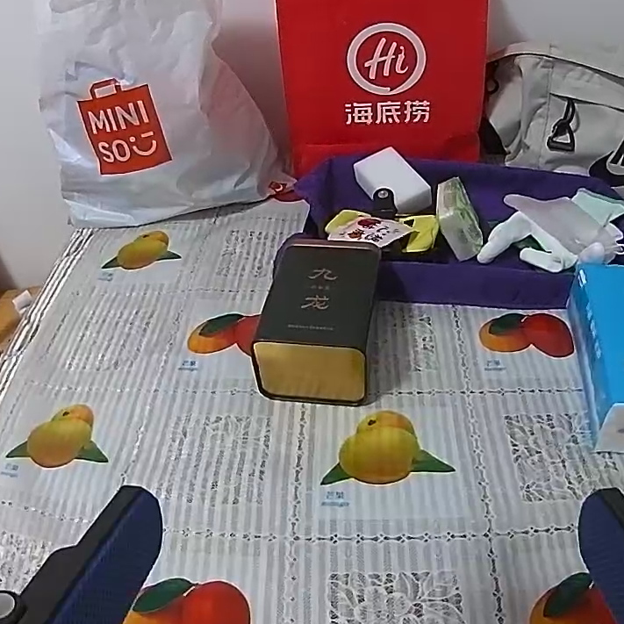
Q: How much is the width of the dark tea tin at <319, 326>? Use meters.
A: 0.078
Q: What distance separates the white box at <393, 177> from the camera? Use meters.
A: 0.547
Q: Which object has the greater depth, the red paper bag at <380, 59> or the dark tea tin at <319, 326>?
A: red paper bag
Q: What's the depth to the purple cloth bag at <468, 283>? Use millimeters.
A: 462
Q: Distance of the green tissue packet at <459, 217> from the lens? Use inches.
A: 19.1
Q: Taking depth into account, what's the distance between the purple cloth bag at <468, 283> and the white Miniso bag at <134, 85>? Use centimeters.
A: 36.5
